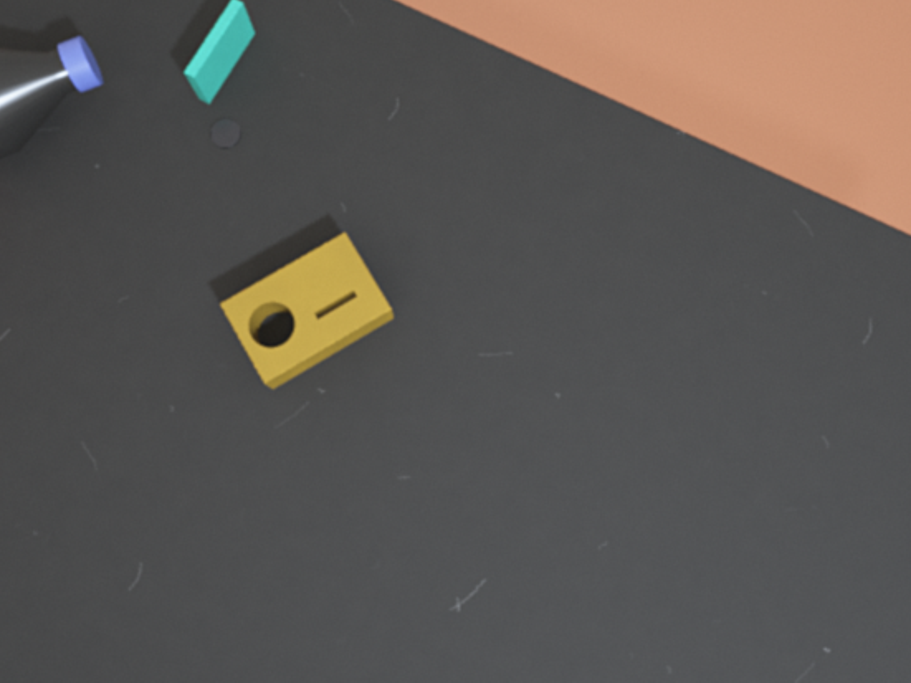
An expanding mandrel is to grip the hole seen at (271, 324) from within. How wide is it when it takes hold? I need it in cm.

2.7

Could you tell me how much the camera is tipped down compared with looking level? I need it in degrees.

80

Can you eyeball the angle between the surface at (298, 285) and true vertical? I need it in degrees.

90

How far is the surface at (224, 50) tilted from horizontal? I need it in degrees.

90

